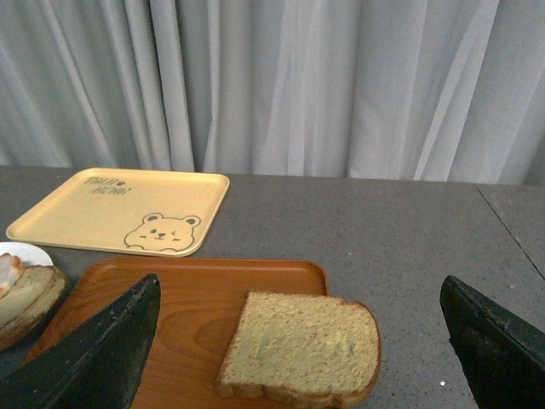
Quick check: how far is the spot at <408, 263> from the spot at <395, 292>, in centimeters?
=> roughly 6.0 cm
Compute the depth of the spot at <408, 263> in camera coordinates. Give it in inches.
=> 18.0 in, roughly.
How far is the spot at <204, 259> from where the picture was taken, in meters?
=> The spot at <204, 259> sits about 0.455 m away.
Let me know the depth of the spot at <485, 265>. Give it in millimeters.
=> It's about 454 mm away.
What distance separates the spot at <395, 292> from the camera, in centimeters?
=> It's roughly 41.6 cm from the lens.
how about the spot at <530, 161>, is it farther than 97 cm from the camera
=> nope
